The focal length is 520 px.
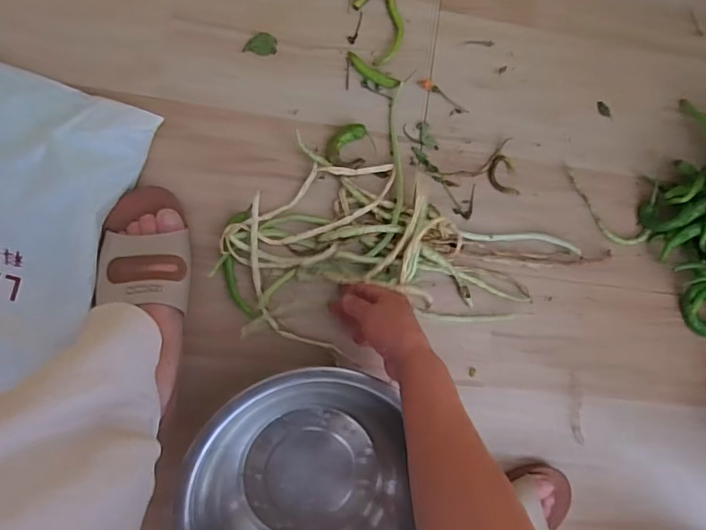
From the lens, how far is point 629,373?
657 mm

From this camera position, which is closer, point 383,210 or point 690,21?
point 383,210

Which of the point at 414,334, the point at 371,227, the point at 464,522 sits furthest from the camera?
the point at 371,227

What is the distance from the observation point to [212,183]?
565 millimetres

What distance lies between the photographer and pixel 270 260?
0.57m

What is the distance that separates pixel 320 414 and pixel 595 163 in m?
0.45

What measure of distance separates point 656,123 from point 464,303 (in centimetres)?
32.9

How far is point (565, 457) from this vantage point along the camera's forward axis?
0.65 m

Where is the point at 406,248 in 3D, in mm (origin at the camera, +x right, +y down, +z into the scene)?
(58, -18, 568)

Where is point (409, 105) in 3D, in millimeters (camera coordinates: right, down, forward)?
(64, -184, 596)

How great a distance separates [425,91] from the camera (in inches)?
23.52

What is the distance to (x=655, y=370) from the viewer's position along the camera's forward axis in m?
0.66

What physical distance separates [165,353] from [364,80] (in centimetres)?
36.5

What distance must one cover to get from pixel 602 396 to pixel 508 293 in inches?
7.20

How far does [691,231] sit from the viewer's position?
0.62m

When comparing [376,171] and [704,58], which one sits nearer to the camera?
[376,171]

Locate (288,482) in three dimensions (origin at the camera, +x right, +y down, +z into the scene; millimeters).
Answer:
(-75, 250, 593)

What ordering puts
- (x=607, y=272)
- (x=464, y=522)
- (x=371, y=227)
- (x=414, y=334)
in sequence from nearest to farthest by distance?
1. (x=464, y=522)
2. (x=414, y=334)
3. (x=371, y=227)
4. (x=607, y=272)

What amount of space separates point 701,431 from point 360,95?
60.4 centimetres

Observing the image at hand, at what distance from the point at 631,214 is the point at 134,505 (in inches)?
24.52

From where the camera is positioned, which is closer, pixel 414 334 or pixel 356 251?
pixel 414 334

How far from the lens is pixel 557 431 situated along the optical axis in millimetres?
649

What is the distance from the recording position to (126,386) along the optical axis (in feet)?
1.12
